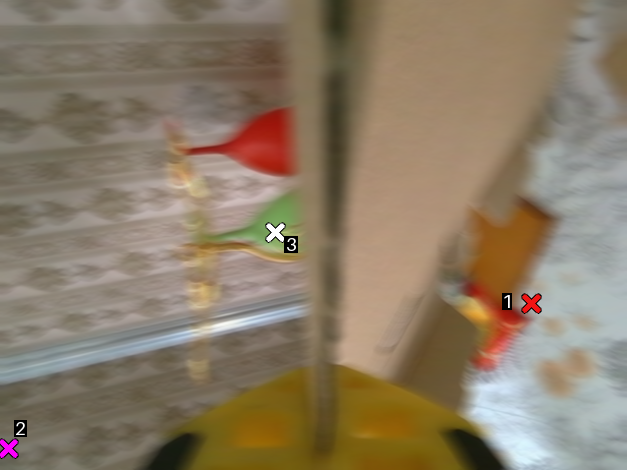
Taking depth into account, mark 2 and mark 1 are 0.853 metres apart.
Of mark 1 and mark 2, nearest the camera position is mark 1.
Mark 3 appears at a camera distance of 0.433 metres.
